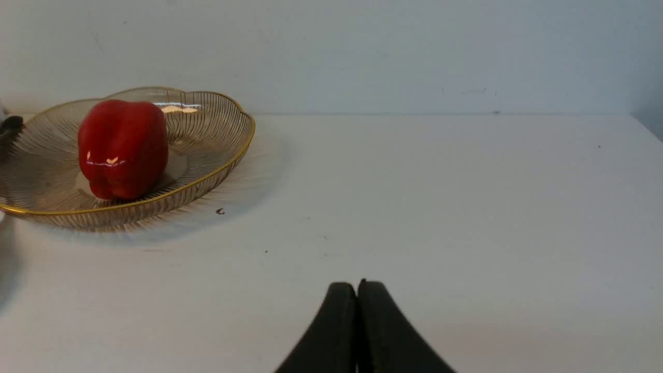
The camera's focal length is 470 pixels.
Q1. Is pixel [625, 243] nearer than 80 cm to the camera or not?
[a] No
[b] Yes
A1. [b]

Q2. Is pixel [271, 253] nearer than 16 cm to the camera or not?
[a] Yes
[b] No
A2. [b]

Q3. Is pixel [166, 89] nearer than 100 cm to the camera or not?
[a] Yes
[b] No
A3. [a]

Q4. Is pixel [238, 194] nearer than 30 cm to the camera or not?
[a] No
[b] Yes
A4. [a]

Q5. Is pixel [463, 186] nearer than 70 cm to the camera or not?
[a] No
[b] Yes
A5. [b]

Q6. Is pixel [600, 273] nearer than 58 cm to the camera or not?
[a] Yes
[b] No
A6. [a]

